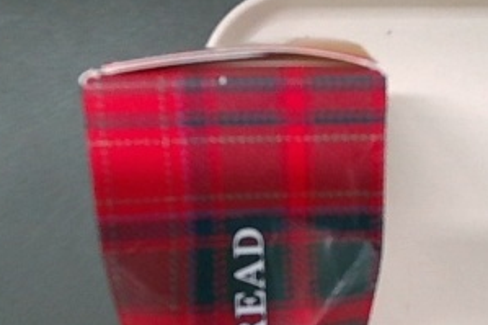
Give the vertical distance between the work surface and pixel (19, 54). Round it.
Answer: Pixel (19, 54) is 0cm above the work surface.
